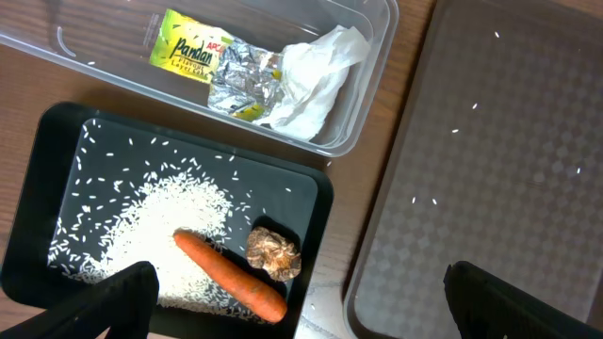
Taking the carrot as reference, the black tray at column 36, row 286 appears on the left side in the photo.
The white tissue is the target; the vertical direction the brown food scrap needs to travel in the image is up.
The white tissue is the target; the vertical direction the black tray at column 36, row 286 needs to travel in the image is up.
